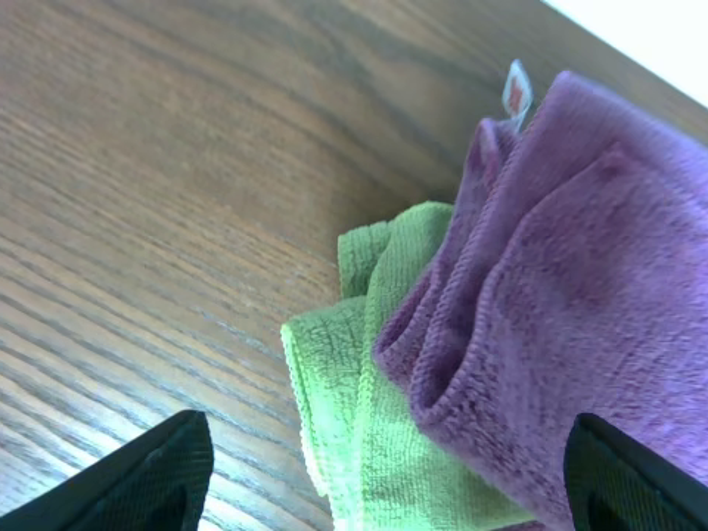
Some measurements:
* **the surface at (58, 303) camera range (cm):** 23.3
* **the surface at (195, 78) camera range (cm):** 25.5
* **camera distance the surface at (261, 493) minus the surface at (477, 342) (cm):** 10.1
